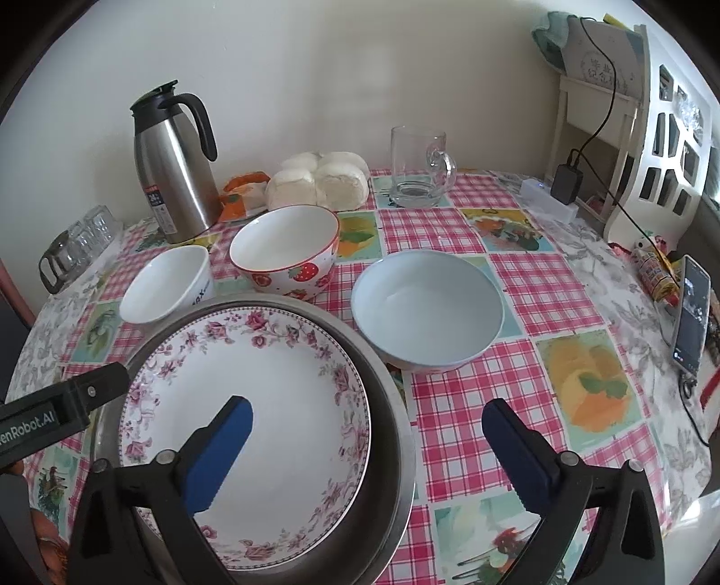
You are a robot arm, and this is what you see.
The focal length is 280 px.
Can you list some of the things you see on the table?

Bowls, a plate, a metal basin, a flask, a glass mug and a phone.

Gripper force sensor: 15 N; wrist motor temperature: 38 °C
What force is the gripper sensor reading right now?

The gripper force sensor reads 15 N.

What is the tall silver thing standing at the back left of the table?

It is a stainless steel flask with a black handle and lid.

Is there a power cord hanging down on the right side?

Yes, a black cord hangs down on the right.

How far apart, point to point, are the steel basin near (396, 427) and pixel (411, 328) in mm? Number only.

98

